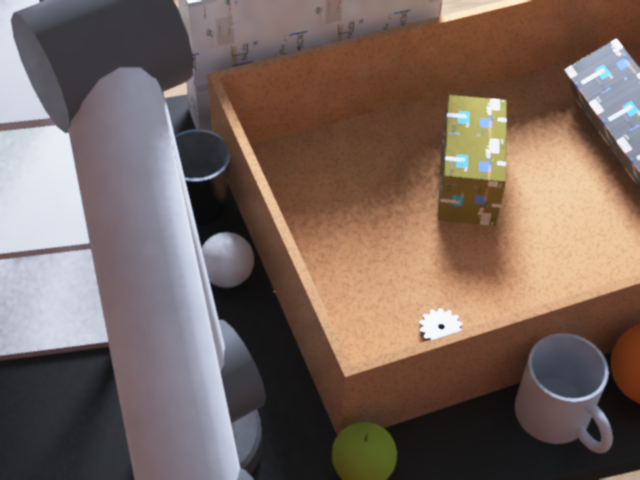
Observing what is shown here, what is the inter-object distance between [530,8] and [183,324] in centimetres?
75.3

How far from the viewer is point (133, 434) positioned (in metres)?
0.70

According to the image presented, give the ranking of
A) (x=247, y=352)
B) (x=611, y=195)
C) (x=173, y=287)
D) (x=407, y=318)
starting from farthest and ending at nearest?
1. (x=611, y=195)
2. (x=407, y=318)
3. (x=247, y=352)
4. (x=173, y=287)

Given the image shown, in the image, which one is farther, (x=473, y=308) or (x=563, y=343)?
(x=473, y=308)

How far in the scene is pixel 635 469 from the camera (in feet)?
3.60

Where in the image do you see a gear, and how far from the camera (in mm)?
(438, 323), 1151 mm

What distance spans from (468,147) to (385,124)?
15.0cm

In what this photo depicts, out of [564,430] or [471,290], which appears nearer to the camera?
[564,430]

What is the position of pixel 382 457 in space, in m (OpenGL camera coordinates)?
(0.056, -0.195, -1.018)

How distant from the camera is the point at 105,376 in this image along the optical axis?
3.674ft

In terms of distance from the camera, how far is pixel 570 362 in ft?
3.59

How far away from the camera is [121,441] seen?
3.532ft

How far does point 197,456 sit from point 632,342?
21.18 inches

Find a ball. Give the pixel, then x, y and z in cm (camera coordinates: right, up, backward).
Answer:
(227,259), at (-9.3, -2.0, -114.7)

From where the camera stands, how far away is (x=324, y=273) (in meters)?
1.20

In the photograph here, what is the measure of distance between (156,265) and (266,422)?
1.364ft

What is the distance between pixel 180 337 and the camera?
2.316 ft

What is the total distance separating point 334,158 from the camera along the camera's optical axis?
1.30 meters

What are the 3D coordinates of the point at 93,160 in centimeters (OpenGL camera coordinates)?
(-14.5, 5.1, -72.6)
